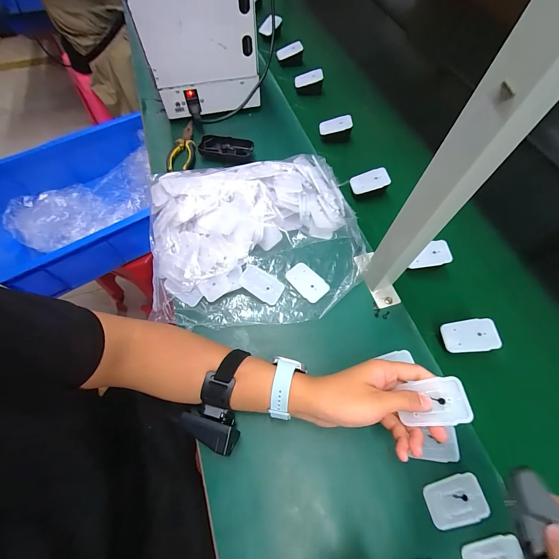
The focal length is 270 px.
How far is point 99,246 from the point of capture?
2.222ft

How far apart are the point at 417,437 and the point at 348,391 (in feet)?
0.28

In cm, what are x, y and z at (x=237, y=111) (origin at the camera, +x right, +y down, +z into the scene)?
(-9.5, -38.1, 62.5)

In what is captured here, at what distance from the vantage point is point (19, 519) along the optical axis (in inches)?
8.45

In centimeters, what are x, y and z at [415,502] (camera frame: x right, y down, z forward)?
(15.9, 26.1, 32.2)

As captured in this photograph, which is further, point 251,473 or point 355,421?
point 251,473

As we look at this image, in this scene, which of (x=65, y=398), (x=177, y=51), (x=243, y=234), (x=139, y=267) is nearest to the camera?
(x=65, y=398)

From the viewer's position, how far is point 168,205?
1.555 ft

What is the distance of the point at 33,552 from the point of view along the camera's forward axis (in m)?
0.22

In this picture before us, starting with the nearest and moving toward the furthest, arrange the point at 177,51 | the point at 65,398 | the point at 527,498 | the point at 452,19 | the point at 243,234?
1. the point at 527,498
2. the point at 65,398
3. the point at 243,234
4. the point at 177,51
5. the point at 452,19

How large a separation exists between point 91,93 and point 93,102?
4.4cm

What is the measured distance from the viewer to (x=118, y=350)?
12.97 inches

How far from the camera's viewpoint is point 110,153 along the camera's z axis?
0.89 meters

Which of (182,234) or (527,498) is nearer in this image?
(527,498)

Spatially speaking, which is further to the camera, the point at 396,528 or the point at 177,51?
the point at 177,51

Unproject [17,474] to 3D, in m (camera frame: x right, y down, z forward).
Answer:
(-0.211, 0.157, 0.221)

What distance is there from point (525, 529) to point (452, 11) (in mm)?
1896

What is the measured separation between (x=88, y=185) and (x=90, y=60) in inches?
28.34

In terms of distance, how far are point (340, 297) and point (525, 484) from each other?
277 mm

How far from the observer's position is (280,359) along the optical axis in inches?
12.98

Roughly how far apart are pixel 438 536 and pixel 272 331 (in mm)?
303

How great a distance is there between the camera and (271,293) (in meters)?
0.44

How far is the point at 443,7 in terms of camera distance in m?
1.28
